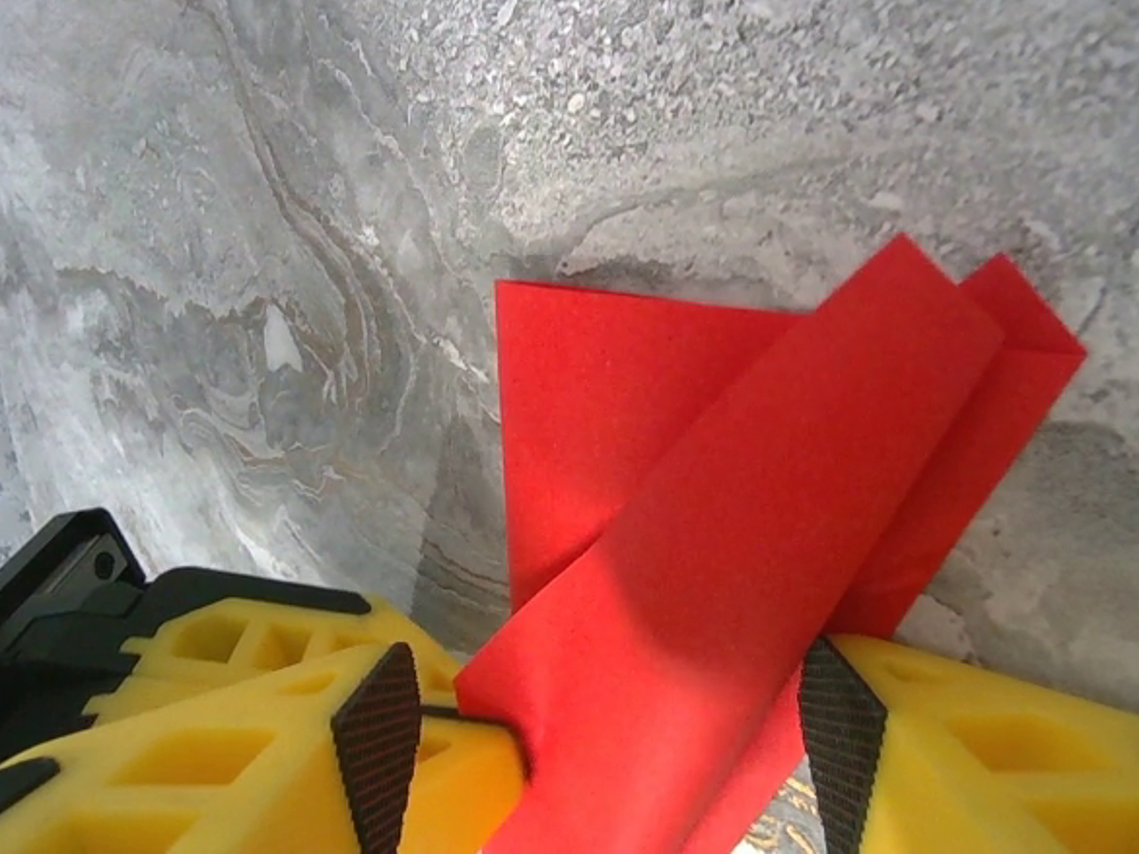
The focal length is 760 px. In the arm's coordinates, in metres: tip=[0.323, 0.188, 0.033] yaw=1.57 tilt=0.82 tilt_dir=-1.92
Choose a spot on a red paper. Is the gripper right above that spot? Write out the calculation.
Red paper: at (640, 674)
Where the gripper would land: (648, 653)
Gap right in the image ≈ -0.002 m
Gap up in the image ≈ -0.004 m
Image right, in the arm's axes = (cos(yaw), sin(yaw)) = (cos(1.57), sin(1.57)) = (0.001, 1.000)
Image up, in the arm's axes = (-sin(yaw), cos(yaw)) = (-1.000, 0.001)
Move = gap right × image right + gap up × image up = -0.002 × (0.001, 1.000) + (-0.004) × (-1.000, 0.001) = (0.004, -0.002) m
Goal = tip + move = (0.323, 0.188) + (0.004, -0.002) = (0.327, 0.186) m
Length of the move = √(0.004² + (-0.002)²) = 0.004 m
Lined up (within 0.02 m)? 0.004 < 0.02, so yes
